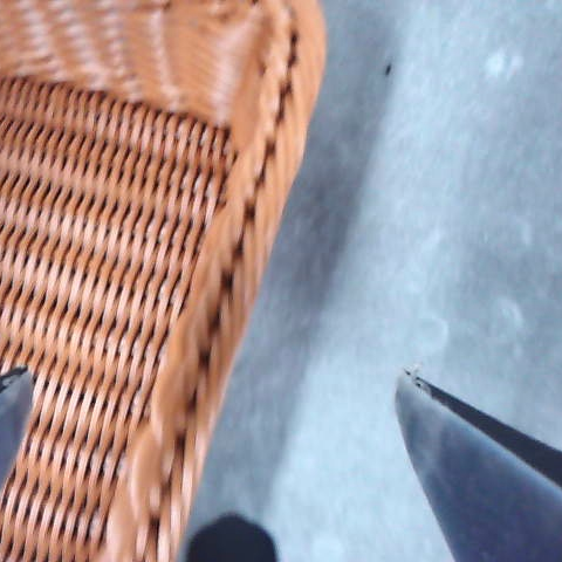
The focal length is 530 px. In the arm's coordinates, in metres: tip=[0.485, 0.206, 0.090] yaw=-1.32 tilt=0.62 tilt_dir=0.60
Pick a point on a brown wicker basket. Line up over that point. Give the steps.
Brown wicker basket: at (69, 169)
Where the gripper would land: (231, 381)
Gap right in the image ≈ -0.080 m
Gap up in the image ≈ 0.087 m
Image right, in the arm's axes = (cos(yaw), sin(yaw)) = (cos(-1.32), sin(-1.32)) = (0.248, -0.969)
Image up, in the arm's axes = (-sin(yaw), cos(yaw)) = (0.969, 0.248)
Move = gap right × image right + gap up × image up = -0.080 × (0.248, -0.969) + 0.087 × (0.969, 0.248) = (0.064, 0.099) m
Goal = tip + move = (0.485, 0.206) + (0.064, 0.099) = (0.549, 0.305) m
Length of the move = √(0.064² + 0.099²) = 0.118 m
Already lined up (within 0.02 m)? 0.118 ≥ 0.02, so no
